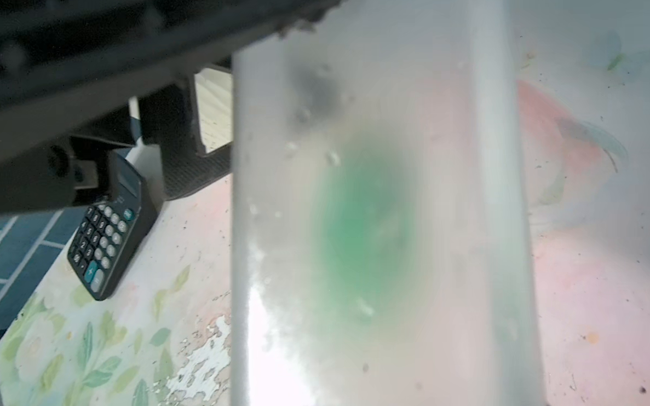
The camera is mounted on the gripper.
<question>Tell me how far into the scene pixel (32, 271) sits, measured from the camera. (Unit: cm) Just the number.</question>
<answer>63.3</answer>
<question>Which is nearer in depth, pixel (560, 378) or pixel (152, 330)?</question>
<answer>pixel (560, 378)</answer>
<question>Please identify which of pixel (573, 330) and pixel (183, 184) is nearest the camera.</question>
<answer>pixel (183, 184)</answer>
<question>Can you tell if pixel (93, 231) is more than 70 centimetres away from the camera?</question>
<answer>Nope</answer>
